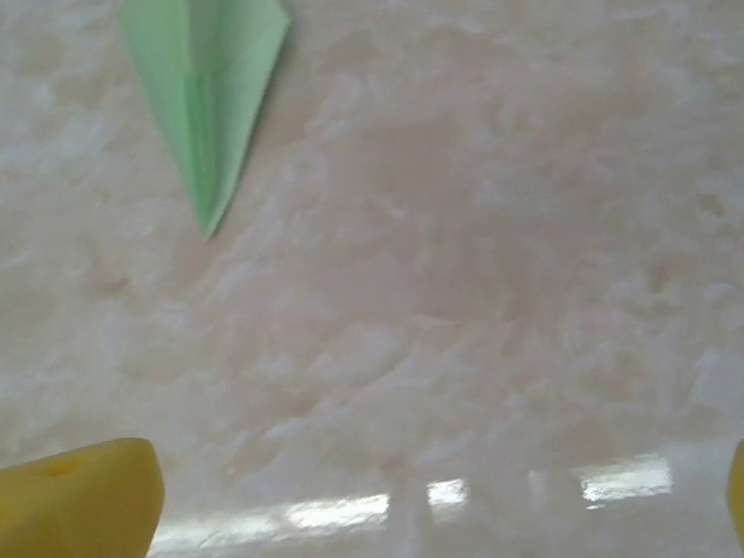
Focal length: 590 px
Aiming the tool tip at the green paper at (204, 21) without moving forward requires 129 millimeters to the left and 43 millimeters up.
